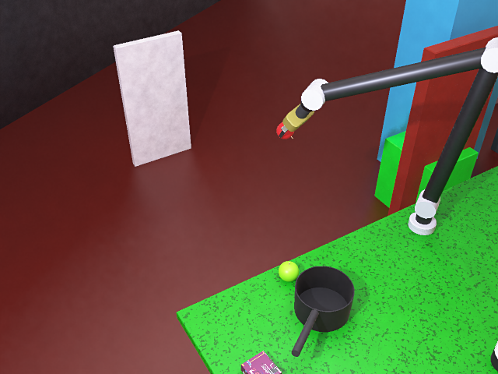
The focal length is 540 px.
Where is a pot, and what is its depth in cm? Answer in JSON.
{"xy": [323, 297], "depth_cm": 163.5}
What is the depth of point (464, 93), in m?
2.606
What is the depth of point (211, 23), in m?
5.280
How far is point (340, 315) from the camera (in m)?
1.507
